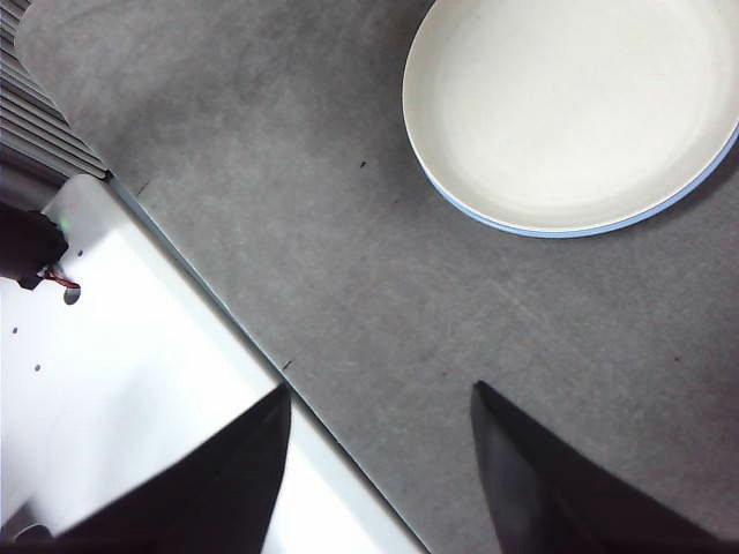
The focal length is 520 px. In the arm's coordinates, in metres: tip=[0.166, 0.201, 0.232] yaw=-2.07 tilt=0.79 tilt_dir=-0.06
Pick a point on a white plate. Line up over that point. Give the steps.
White plate: pixel (566, 118)
Spot straight below the gripper: (517, 434)
Gap right in the image ≈ 0.047 m
Gap up in the image ≈ 0.193 m
Image right, in the arm's axes = (cos(yaw), sin(yaw)) = (cos(-2.07), sin(-2.07)) = (-0.479, -0.878)
Image up, in the arm's axes = (-sin(yaw), cos(yaw)) = (0.878, -0.479)
Move = gap right × image right + gap up × image up = 0.047 × (-0.479, -0.878) + 0.193 × (0.878, -0.479) = (0.147, -0.134) m
New position = tip + move = (0.166, 0.201) + (0.147, -0.134) = (0.313, 0.067) m
Distance to move = √(0.147² + (-0.134)²) = 0.199 m
Lined up before the move (within 0.02 m)? 0.199 ≥ 0.02, so no
